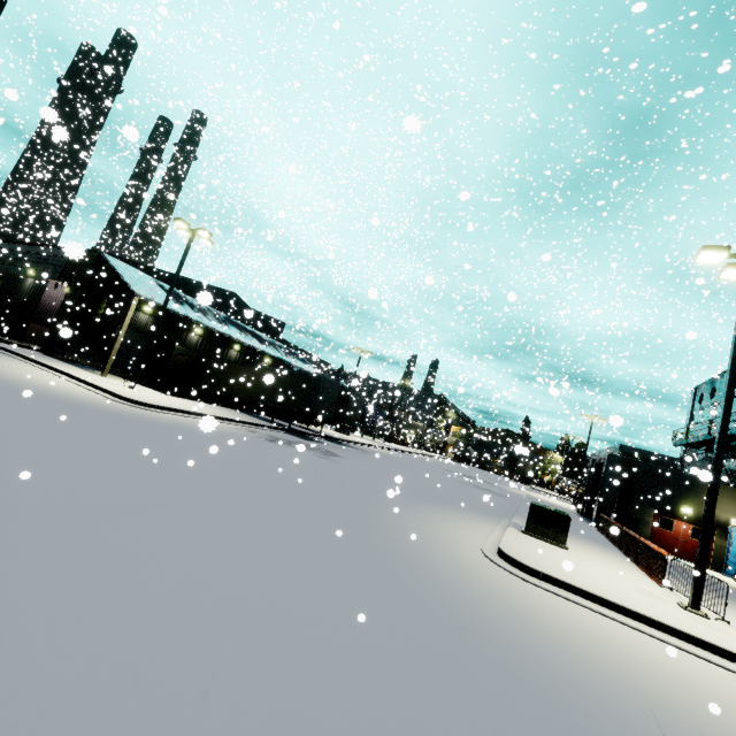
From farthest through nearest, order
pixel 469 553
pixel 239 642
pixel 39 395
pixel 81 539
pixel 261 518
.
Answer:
pixel 39 395 → pixel 469 553 → pixel 261 518 → pixel 81 539 → pixel 239 642

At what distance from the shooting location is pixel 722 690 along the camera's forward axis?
5840 mm

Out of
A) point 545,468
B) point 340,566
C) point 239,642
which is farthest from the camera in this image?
point 545,468

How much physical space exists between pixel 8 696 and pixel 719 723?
7.69 metres

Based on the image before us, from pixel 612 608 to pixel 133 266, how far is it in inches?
1306

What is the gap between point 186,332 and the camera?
108 feet

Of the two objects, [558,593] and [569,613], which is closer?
[569,613]

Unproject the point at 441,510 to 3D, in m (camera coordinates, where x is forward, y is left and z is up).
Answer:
(14.20, -2.82, -5.48)

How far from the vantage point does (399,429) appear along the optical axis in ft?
238

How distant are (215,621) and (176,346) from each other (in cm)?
3303

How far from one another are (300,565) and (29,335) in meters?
32.9

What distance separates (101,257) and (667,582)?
1278 inches

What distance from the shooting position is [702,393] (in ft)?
114

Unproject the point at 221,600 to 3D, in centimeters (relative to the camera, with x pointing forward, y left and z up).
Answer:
(409, 163, -259)

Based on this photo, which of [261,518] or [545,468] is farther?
[545,468]

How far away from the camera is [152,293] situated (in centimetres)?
2497

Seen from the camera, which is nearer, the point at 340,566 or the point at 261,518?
the point at 340,566

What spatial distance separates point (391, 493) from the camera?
7.17 meters

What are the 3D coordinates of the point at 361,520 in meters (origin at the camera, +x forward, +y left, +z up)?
(9.23, 0.16, -3.82)

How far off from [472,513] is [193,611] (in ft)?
45.8

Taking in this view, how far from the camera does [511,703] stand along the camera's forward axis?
3.86 metres

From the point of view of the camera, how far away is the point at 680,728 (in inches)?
173

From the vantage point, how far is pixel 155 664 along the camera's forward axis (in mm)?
2979
